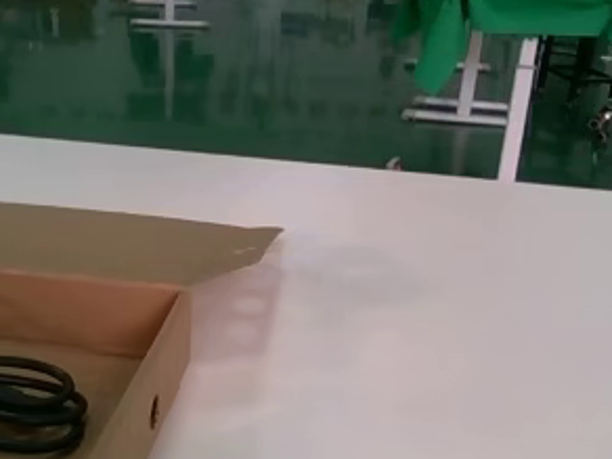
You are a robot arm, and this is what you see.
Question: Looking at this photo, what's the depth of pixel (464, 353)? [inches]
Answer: 22.4 inches

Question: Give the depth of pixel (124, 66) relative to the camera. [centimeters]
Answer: 452.0 centimeters

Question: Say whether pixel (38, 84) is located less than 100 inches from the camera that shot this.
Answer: no

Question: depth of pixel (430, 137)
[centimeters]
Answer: 382.4 centimeters

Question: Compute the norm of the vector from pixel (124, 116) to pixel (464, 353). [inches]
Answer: 132.9 inches

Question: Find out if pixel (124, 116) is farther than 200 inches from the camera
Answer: no

